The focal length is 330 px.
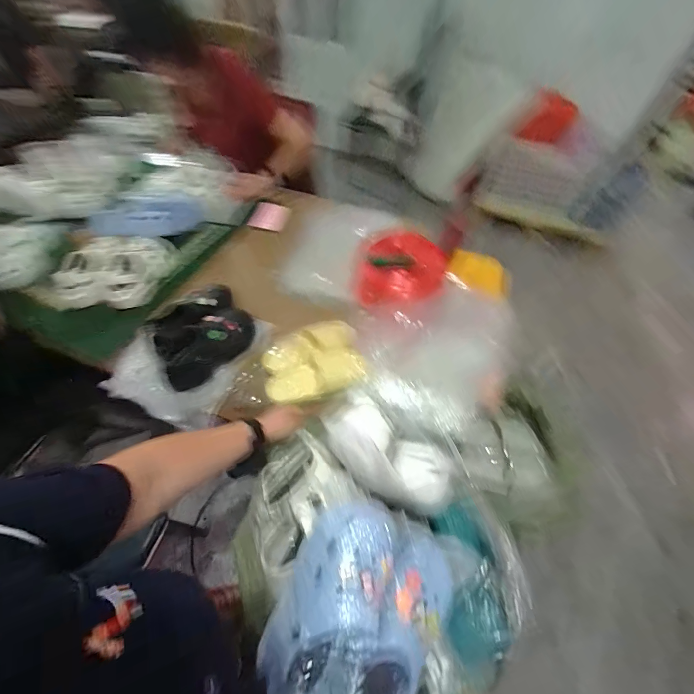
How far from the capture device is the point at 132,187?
1.21m

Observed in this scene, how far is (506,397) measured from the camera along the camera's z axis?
1.07 meters

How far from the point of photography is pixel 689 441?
1680 mm

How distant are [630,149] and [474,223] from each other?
2.727 feet

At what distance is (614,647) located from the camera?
1.03 metres

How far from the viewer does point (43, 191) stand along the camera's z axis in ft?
3.70

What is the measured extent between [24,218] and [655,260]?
2.98 meters

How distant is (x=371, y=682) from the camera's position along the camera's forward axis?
1.319ft

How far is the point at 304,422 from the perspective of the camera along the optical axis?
674 millimetres

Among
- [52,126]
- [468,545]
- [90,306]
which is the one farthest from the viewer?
[52,126]

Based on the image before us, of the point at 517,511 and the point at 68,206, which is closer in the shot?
the point at 517,511

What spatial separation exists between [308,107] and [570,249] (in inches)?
69.97

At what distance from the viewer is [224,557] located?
1.16 m

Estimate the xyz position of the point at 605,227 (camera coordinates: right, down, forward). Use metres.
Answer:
(1.544, -0.713, 1.957)

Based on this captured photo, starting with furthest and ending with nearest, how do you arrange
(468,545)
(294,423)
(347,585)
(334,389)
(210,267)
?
(210,267)
(334,389)
(294,423)
(468,545)
(347,585)

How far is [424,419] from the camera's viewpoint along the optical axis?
77.5 cm

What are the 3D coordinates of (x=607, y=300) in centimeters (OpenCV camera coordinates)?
(164.3, -29.5, 206.3)

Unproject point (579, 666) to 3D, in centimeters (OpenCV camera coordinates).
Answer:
(74.8, 103.1, 105.4)

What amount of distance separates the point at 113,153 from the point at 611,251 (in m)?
2.61

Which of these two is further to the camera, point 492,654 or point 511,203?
point 511,203

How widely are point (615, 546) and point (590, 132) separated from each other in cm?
205.5

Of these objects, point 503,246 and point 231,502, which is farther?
point 503,246

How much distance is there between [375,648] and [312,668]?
0.08m
